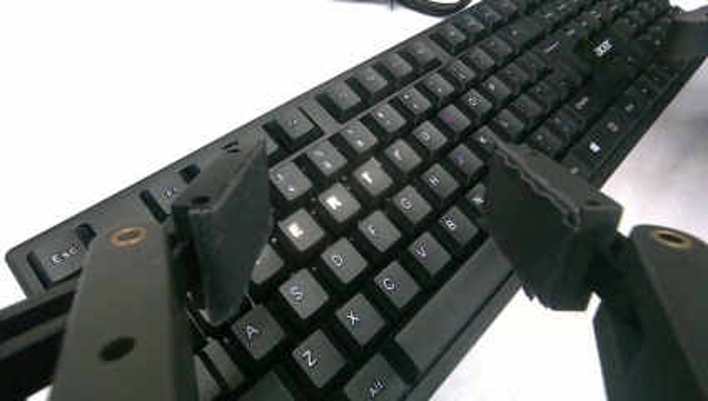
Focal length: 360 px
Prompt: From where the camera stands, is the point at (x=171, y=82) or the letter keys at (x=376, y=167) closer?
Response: the letter keys at (x=376, y=167)

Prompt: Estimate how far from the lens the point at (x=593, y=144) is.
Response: 189 mm

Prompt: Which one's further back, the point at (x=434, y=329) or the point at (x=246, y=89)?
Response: the point at (x=246, y=89)

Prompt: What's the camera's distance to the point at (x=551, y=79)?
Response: 206 mm

